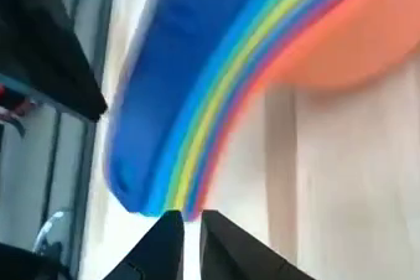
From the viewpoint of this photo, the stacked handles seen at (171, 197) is 13 centimeters away.
